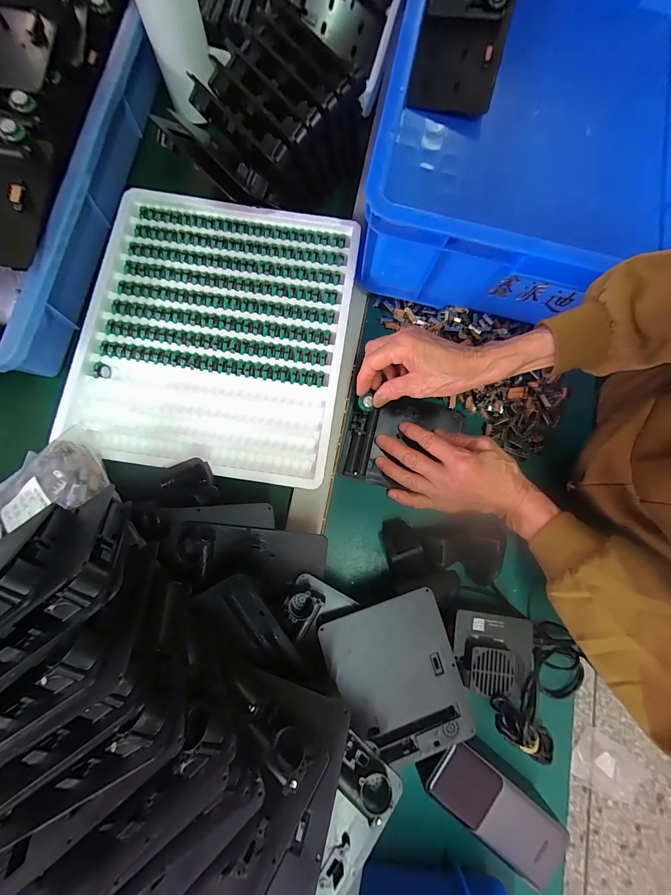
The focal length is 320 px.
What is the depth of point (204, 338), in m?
0.353
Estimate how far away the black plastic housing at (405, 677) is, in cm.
28.7
